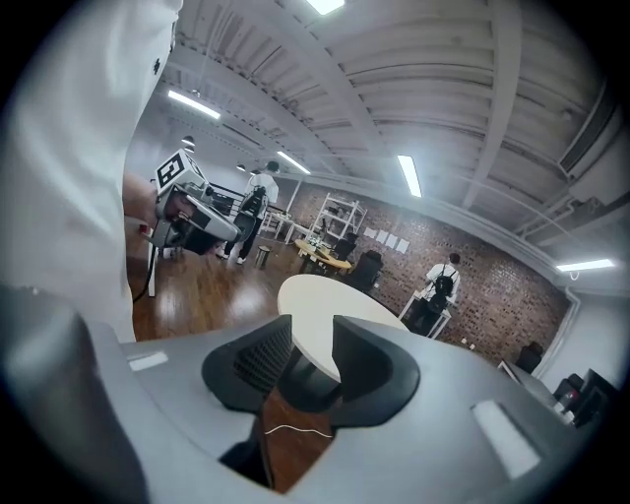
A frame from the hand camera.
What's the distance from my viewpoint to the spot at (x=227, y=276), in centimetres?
About 153.8 centimetres.
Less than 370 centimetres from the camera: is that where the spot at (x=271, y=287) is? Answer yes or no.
yes
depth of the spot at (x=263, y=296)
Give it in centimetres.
Estimated at 150.3 centimetres.
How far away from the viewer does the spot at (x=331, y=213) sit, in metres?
The camera is 3.015 metres from the spot at (x=331, y=213).
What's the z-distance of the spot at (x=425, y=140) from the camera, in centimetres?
Roughly 119.8 centimetres.
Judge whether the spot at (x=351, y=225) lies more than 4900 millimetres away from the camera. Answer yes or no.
no
